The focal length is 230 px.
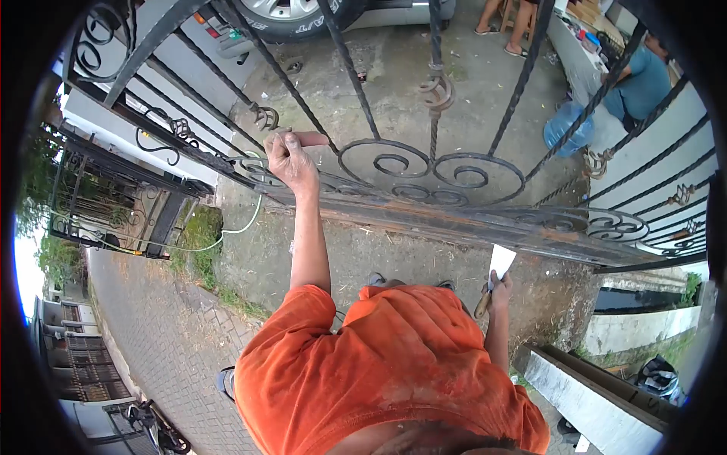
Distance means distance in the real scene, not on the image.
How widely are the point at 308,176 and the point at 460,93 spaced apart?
4.780ft

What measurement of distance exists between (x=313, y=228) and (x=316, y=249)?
1.63 inches

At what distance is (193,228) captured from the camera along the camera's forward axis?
2144mm

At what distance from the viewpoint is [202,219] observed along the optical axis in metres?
2.084

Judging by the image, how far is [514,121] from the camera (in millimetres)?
1220

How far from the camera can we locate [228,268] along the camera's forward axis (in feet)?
5.937

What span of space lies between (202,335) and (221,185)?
1591 millimetres

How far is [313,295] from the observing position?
36.2 centimetres

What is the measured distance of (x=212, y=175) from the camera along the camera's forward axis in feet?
5.960

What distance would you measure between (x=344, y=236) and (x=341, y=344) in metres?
1.300

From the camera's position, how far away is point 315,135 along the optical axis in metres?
0.344

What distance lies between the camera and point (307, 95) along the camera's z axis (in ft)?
5.236

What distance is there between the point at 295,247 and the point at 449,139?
1.250 metres

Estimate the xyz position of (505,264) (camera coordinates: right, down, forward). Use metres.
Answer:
(0.365, 0.098, 0.553)

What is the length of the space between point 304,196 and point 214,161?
0.598 meters

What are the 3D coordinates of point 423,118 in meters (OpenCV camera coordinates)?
(0.337, -0.708, 1.361)

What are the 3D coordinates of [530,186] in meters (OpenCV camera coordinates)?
(0.989, -0.255, 1.179)

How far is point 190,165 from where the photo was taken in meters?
2.048
